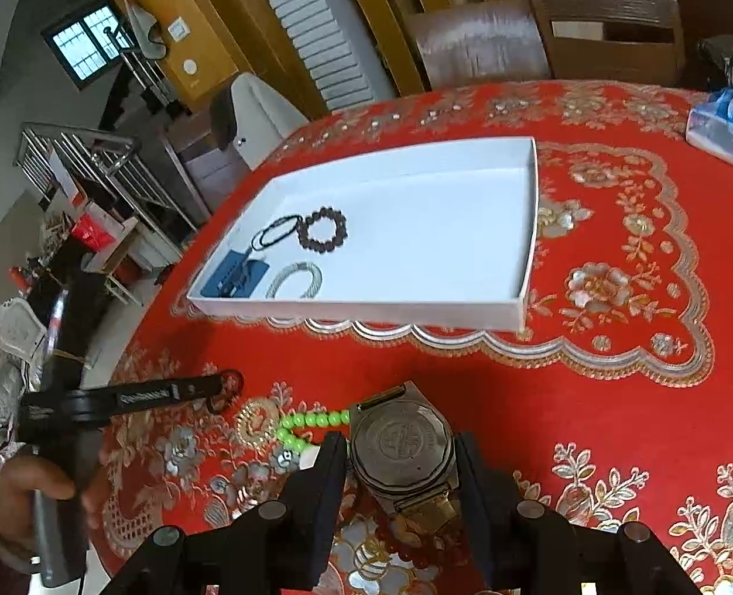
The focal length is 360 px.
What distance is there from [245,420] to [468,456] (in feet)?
0.717

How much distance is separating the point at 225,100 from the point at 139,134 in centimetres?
283.9

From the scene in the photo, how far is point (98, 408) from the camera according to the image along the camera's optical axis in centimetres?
16.4

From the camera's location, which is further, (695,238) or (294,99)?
(294,99)

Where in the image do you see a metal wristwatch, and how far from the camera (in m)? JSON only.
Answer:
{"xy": [403, 448], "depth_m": 0.111}

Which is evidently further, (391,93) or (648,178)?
(391,93)

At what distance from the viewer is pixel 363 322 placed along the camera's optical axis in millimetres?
276

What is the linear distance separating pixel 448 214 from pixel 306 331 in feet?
0.534

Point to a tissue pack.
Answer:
(726,131)

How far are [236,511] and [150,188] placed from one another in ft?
7.845

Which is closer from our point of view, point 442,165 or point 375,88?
point 442,165

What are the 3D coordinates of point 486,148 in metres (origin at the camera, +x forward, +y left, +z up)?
(0.330, -0.117, 0.154)

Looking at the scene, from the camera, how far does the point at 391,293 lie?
0.921 ft

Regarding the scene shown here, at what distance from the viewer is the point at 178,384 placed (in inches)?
8.50

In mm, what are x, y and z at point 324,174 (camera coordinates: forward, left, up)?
(436, 55, 157)

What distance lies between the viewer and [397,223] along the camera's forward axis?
13.31 inches

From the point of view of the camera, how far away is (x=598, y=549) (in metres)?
0.052

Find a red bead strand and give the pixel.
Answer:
(407, 549)

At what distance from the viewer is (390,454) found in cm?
11.0

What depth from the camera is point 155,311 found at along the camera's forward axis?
1.529ft
